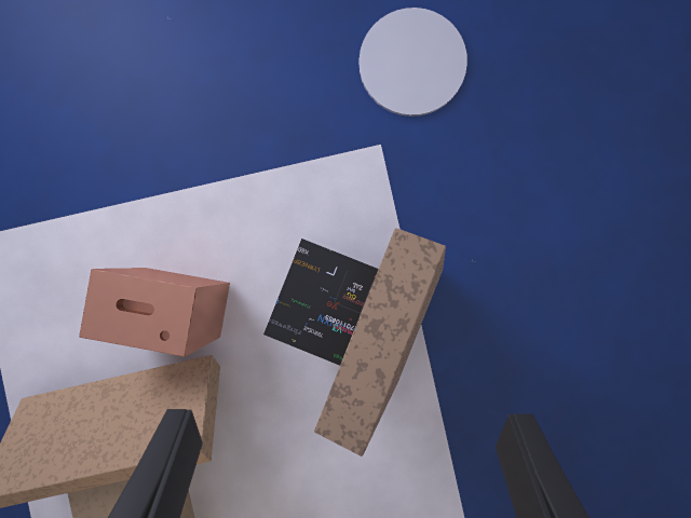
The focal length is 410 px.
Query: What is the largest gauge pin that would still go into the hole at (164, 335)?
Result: 0.7cm
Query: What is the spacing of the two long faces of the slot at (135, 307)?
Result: 0.8cm
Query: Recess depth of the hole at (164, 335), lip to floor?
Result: 0.3cm
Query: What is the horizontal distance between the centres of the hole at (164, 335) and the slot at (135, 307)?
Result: 2.7cm
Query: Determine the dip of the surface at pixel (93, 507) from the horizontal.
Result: 0°
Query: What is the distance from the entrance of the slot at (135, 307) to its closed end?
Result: 0.8cm
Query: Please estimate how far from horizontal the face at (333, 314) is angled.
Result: 0°
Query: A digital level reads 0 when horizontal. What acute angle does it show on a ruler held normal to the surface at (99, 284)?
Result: 90°
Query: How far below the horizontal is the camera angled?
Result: 88°
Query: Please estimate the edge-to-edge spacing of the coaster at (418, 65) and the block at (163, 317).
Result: 19.2cm
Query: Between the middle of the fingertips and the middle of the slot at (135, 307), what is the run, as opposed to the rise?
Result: 14.6cm
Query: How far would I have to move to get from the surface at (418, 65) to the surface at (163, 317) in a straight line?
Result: 27.4cm
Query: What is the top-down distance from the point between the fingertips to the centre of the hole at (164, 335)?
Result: 12.4cm
